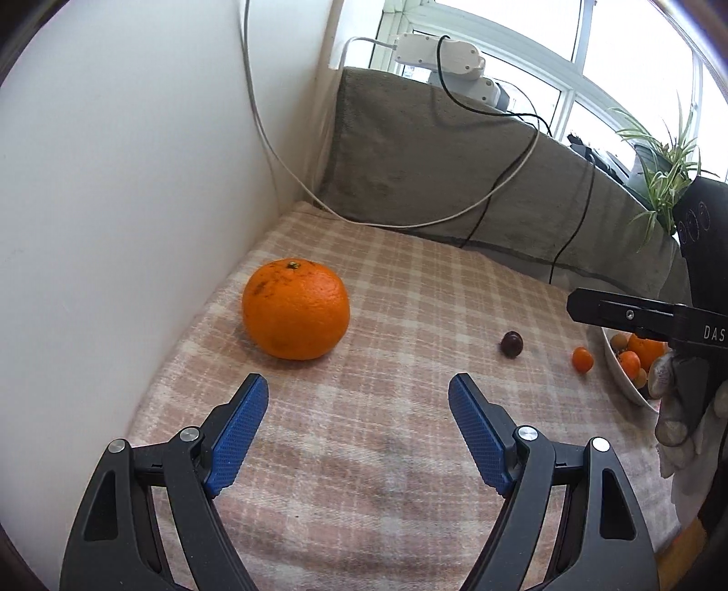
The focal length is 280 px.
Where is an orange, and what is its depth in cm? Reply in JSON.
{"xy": [294, 302], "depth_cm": 15.8}
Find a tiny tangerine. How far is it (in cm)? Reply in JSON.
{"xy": [582, 360], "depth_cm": 21.9}
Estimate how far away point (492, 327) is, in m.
0.25
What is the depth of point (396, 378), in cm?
18.7
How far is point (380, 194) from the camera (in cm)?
35.0
